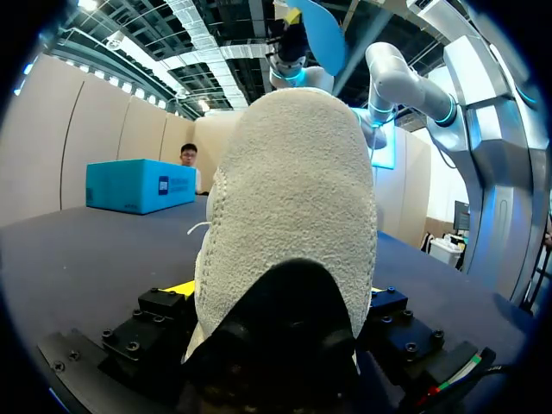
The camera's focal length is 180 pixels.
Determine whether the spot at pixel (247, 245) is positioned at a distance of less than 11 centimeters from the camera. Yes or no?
Yes

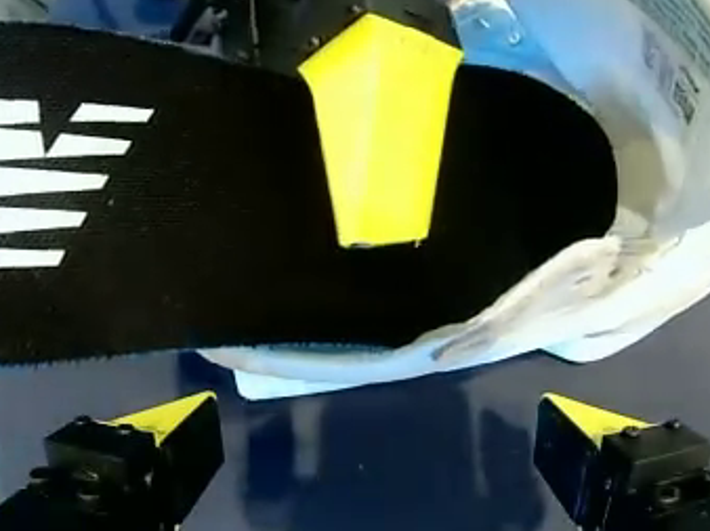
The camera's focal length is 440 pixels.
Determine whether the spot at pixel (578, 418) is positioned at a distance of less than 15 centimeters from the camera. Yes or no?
Yes

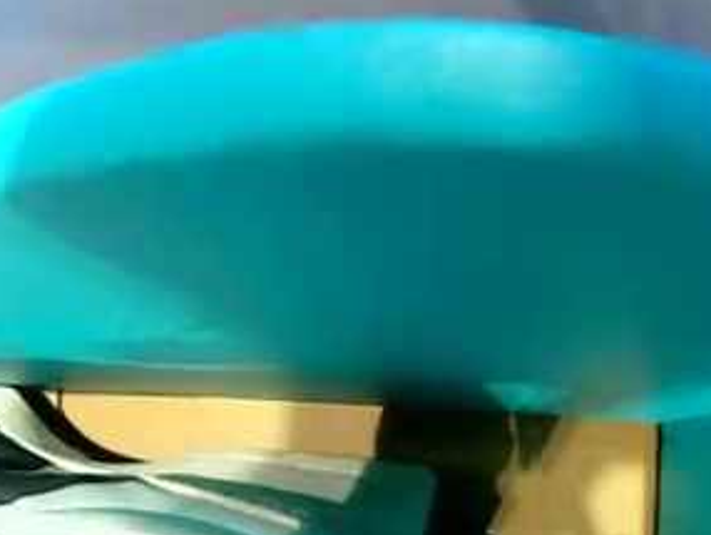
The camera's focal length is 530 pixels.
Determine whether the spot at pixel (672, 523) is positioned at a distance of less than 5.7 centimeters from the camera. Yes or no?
No

